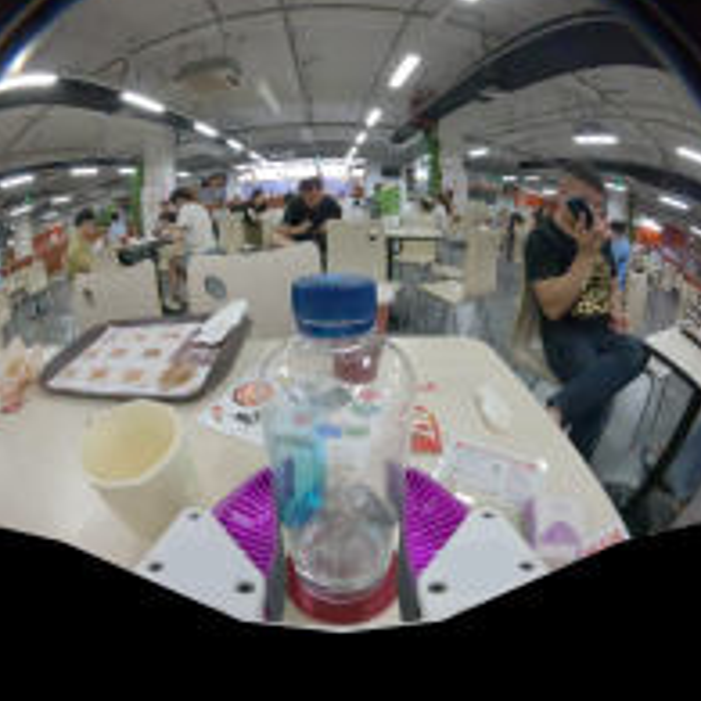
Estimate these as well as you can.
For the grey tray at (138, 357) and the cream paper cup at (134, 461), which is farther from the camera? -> grey tray
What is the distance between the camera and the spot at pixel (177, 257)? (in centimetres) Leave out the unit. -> 260.4
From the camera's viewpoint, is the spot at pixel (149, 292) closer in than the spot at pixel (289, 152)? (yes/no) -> yes
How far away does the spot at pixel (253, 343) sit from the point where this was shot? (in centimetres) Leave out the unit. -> 52.4
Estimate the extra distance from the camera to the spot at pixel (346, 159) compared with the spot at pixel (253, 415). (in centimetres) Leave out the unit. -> 637.4
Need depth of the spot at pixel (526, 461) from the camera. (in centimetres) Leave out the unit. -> 28.6
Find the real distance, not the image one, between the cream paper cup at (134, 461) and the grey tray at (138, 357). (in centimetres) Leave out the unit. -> 32.4
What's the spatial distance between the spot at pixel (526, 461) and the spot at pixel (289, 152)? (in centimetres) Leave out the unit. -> 805.0
